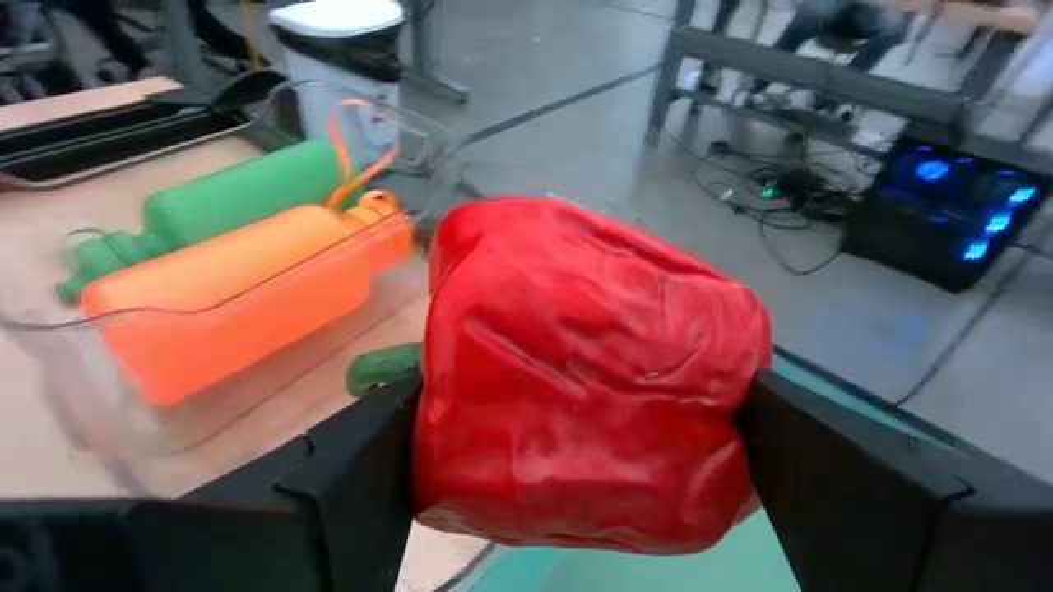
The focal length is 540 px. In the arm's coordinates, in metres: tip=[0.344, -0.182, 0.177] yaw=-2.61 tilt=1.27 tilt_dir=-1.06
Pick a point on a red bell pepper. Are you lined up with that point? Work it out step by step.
Red bell pepper: at (586, 395)
Where the gripper would land if lowered vertically: (580, 391)
Error right in the picture ~ -0.003 m
Error up in the picture ~ -0.023 m
Picture right, in the arm's axes = (cos(yaw), sin(yaw)) = (cos(-2.61), sin(-2.61)) = (-0.862, -0.507)
Picture up, in the arm's axes = (-sin(yaw), cos(yaw)) = (0.507, -0.862)
Move = error right * picture right + error up * picture up = -0.003 * (-0.862, -0.507) + (-0.023) * (0.507, -0.862) = (-0.009, 0.021) m
Target = tip + move = (0.344, -0.182) + (-0.009, 0.021) = (0.335, -0.161) m
Distance to move = sqrt((-0.009)**2 + 0.021**2) = 0.023 m
Lined up (within 0.02 m)? 0.023 >= 0.02, so no
